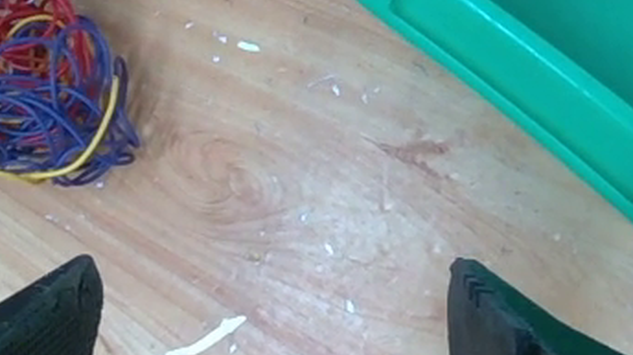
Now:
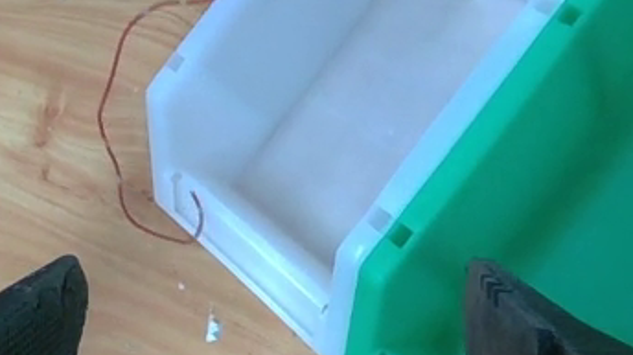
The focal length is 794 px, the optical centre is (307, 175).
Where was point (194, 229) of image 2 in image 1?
out of view
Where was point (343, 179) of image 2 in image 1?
out of view
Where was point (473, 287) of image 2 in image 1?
on the gripper
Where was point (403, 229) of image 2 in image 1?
out of view
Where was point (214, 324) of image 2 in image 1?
out of view
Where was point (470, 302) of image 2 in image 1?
on the gripper
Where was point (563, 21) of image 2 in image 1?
out of view
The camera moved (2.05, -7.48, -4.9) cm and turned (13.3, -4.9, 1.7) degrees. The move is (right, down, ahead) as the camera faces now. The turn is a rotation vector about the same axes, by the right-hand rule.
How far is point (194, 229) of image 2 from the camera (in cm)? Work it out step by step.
In image 1: out of view, so can't triangulate
Depth ≈ 34.3 cm
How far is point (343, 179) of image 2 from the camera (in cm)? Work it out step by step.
In image 1: out of view, so can't triangulate
Depth ≈ 35.7 cm
